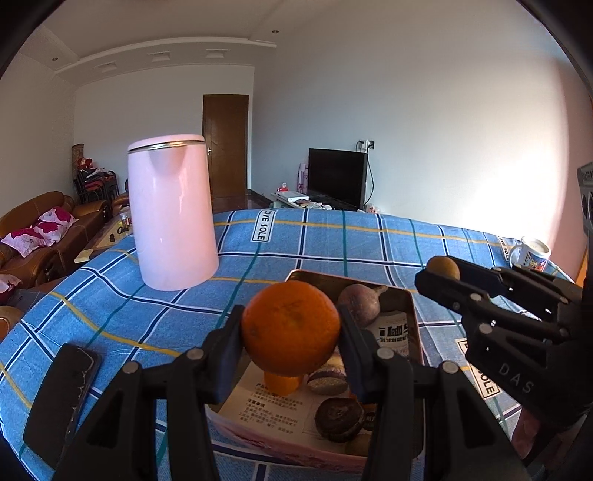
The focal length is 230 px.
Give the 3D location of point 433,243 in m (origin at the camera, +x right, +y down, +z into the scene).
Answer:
(0.303, -0.021, 0.410)

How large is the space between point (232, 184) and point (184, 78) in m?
2.40

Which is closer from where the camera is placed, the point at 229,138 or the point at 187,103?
the point at 187,103

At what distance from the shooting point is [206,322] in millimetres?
242

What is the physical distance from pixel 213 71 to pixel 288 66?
5.851 feet

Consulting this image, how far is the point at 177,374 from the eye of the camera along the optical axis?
2.42 inches

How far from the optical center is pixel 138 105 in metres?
2.65

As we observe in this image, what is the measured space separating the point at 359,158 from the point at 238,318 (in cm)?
167.0

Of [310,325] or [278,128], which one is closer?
[310,325]

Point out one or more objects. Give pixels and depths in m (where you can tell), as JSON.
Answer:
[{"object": "blue checked tablecloth", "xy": [334, 237], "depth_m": 0.419}, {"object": "pink kettle", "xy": [172, 215], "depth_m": 0.264}, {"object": "pink metal tray", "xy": [413, 327], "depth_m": 0.195}, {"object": "black phone", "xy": [61, 400]}, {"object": "purple-brown fruit", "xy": [358, 303], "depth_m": 0.224}]

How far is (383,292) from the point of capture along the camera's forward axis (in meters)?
0.25

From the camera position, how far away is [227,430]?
0.375 ft

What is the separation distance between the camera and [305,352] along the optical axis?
8.6cm

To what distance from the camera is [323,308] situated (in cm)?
9.6

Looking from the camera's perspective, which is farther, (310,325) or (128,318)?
(128,318)

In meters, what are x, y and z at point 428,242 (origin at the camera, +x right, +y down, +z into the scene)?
(0.290, -0.022, 0.411)

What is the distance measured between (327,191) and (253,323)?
1975 millimetres

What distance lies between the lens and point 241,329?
0.315 feet
